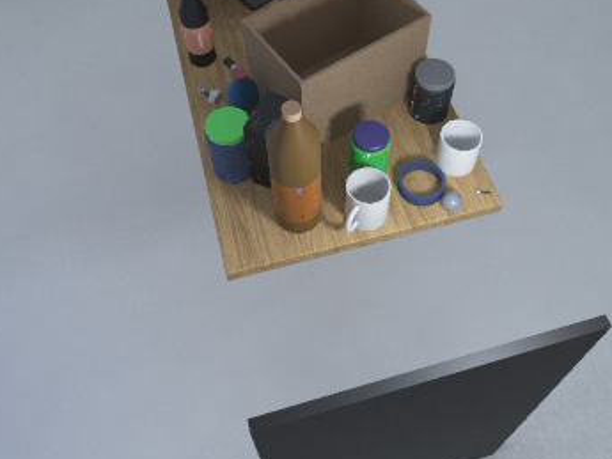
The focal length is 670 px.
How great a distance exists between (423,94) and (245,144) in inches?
14.49

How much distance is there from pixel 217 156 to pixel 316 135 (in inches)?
9.94

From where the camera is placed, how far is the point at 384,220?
1.24m

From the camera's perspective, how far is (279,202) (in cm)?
117.3

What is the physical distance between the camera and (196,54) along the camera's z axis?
1.42 metres

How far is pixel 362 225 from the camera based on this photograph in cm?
123.0

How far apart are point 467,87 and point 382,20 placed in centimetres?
113.6

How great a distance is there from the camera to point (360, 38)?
1472 millimetres

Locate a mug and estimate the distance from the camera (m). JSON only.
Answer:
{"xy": [368, 192], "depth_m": 1.269}

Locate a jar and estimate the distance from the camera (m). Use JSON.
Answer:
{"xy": [227, 144], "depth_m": 1.190}

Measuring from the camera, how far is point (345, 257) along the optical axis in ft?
6.82

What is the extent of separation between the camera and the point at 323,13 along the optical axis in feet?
4.37

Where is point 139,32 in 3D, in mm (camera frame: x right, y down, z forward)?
(-659, -778, 2588)

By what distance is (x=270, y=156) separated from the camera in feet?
3.50

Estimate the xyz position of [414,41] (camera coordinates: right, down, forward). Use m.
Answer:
(0.209, -0.362, 1.247)
